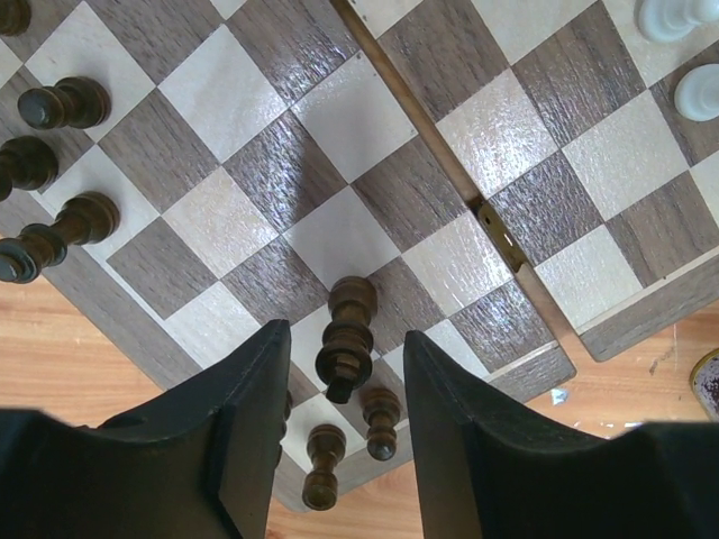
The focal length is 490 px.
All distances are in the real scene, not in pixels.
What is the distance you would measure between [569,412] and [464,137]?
0.147m

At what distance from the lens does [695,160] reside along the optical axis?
15.6cm

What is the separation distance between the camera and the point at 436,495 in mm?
91

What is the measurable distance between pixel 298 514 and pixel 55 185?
20.1 centimetres

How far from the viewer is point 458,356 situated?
18.7 cm

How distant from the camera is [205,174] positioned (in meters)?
0.162

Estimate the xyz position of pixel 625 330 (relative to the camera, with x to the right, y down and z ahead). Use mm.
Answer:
(98, 23, 181)

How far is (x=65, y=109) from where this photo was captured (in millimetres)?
135

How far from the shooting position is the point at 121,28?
145mm

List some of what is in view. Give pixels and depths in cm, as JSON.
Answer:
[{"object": "board", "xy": [367, 146], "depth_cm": 15.7}]

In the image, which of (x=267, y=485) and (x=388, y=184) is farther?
(x=388, y=184)

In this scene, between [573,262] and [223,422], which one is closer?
[223,422]

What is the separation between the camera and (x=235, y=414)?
8.1 centimetres

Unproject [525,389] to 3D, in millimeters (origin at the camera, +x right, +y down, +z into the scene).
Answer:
(65, 47, 192)

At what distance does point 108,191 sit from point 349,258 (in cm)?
8.7

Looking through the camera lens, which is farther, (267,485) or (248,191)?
(248,191)

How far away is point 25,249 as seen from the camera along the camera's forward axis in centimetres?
12.8

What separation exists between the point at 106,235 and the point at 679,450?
6.76 inches
